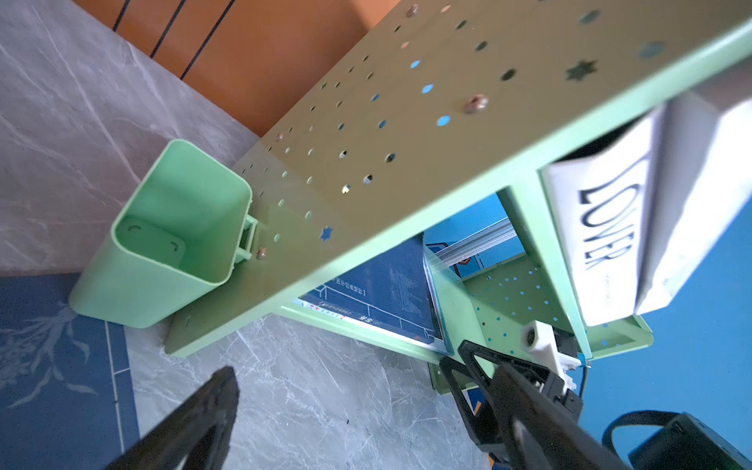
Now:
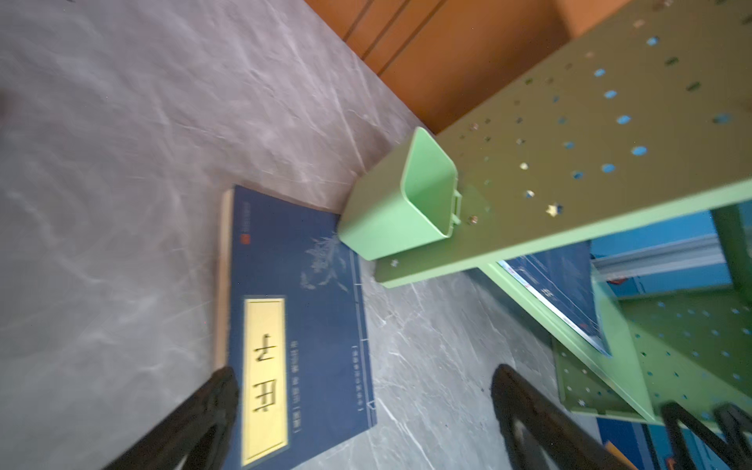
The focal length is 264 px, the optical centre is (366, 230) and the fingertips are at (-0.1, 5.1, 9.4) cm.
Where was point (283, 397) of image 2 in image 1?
out of view
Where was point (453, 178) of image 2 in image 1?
[248, 200]
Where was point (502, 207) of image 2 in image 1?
[288, 234]
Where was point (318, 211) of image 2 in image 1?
[25, 278]
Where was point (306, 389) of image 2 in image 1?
out of view
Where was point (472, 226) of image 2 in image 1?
[261, 261]
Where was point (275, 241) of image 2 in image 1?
out of view
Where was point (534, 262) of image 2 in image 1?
[342, 289]
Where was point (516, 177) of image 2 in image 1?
[299, 195]
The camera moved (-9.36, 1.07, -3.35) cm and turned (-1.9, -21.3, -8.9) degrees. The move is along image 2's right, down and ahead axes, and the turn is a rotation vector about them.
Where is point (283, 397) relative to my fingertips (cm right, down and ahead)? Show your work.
In image 1: out of view, so can't triangulate
Estimated depth ≈ 18.9 cm
Right of the camera ≈ -5.9 cm
Down from the camera ≈ 11.2 cm
From the fingertips = (right, down, depth) - fingertips = (-5.9, 11.2, 18.9) - (-0.1, 5.1, 9.4) = (-5.8, 6.1, 9.5) cm
Between the fingers? no
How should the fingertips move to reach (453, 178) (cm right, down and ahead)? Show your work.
In image 1: (248, 200)
Lens distortion: small
Without the rotation = (248, 200) rotated by (1.9, 21.3, 8.9) degrees = (359, 185)
Disparity in x = 359 - 453 = -94 px
Pixels from centre = 359 - 366 = -7 px
Depth = (focal length · move right - pixels from centre · move ahead) / disparity = (264 · (-9.36) - (-7) · (-3.35)) / (-94) = (-2471.04 - 23.45) / (-94) = -2494.49 / (-94) = 26.5 cm
Right of the camera ≈ 8.8 cm
Down from the camera ≈ -4.9 cm
From the fingertips = (right, down, depth) - fingertips = (8.8, -4.9, 26.5) - (-0.1, 5.1, 9.4) = (8.9, -10.0, 17.1) cm
Between the fingers? no
